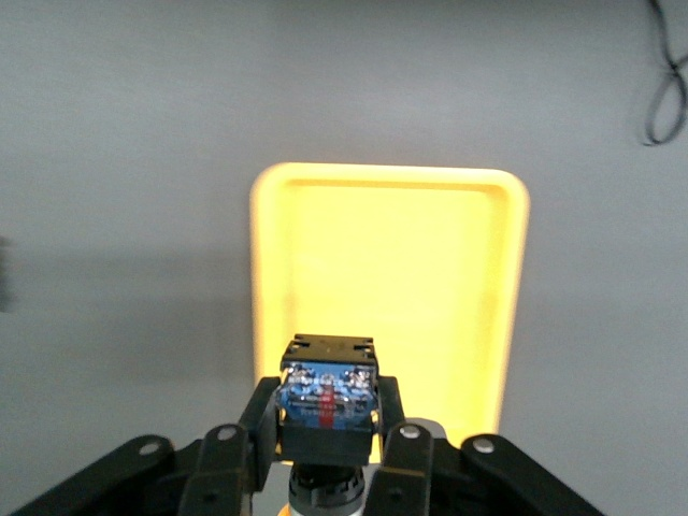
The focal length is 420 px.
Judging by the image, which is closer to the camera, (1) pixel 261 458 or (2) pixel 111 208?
(1) pixel 261 458

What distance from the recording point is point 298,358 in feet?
0.483

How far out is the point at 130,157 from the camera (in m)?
0.399

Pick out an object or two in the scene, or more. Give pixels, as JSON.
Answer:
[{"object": "orange-yellow cap", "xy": [285, 511]}]

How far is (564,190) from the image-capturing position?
17.32 inches

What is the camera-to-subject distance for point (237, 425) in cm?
12.1

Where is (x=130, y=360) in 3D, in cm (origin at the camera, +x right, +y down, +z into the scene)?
(-23.7, 11.1, 45.3)

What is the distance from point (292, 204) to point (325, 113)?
0.094 meters

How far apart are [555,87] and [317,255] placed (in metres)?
0.292

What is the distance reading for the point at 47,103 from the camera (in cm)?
38.1

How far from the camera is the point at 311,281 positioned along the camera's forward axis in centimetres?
44.1

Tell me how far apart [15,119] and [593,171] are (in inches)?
22.55

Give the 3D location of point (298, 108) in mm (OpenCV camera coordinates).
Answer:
(-47, -146, 399)

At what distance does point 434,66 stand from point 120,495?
0.411m

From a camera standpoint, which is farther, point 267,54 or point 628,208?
point 628,208

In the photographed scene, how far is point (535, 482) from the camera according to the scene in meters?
0.094

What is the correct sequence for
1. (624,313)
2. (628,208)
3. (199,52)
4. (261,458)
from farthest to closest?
1. (624,313)
2. (628,208)
3. (199,52)
4. (261,458)

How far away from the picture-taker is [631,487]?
0.553m
